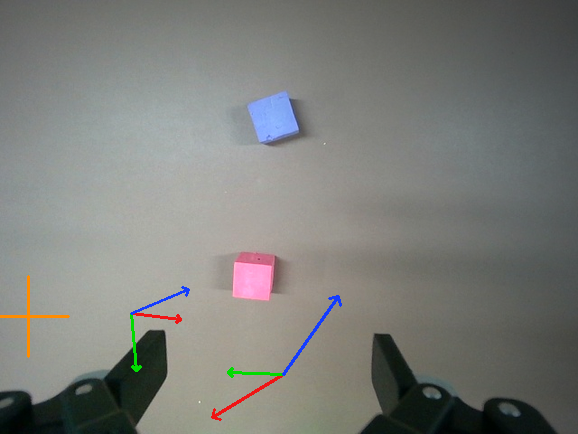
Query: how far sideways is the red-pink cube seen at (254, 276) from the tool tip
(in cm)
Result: 5 left
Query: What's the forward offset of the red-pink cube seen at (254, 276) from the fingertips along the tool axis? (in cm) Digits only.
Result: 38
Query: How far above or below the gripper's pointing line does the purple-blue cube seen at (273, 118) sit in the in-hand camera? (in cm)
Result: 18 up
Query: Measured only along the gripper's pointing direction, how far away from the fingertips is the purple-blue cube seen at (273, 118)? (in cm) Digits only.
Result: 36
